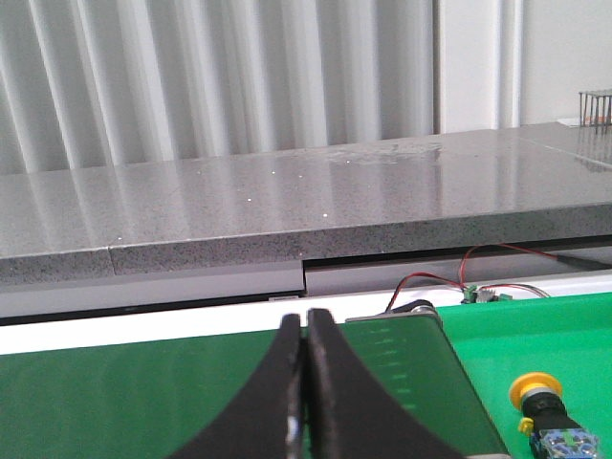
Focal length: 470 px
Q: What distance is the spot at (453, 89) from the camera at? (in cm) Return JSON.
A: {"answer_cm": 103.0}
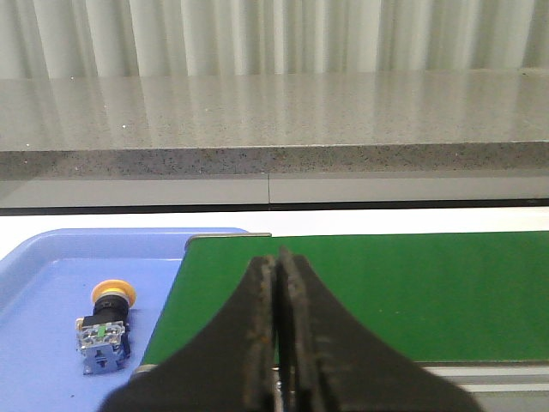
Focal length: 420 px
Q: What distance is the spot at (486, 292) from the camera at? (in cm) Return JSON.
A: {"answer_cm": 30.8}
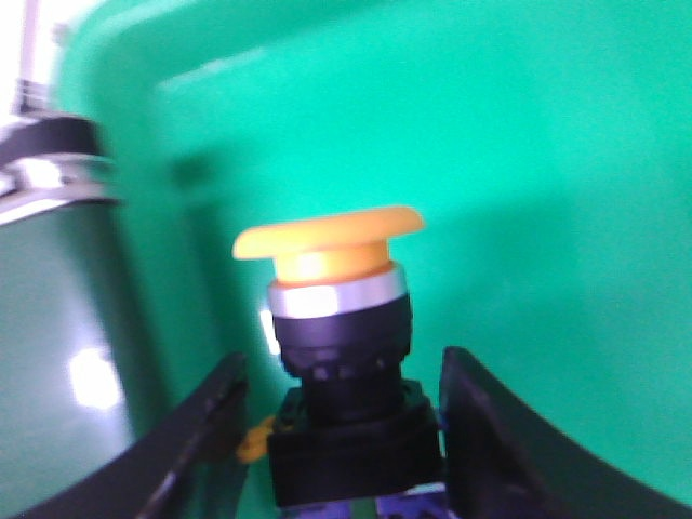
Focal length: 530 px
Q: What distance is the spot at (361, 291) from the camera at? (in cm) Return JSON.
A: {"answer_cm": 9.5}
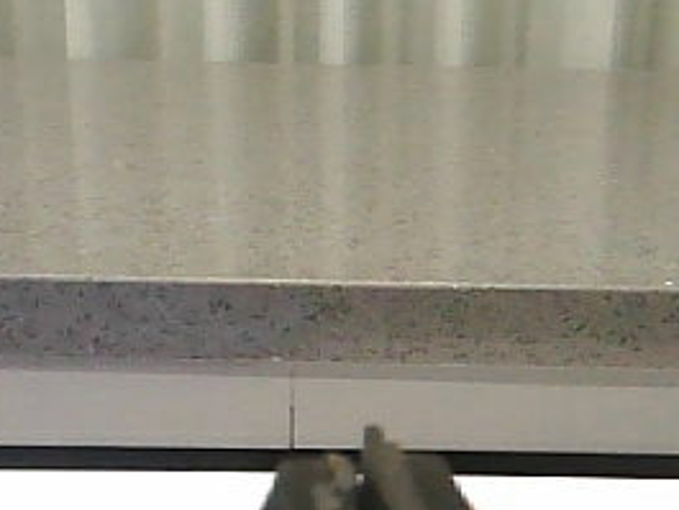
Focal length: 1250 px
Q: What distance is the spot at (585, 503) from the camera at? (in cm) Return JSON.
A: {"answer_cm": 57.0}
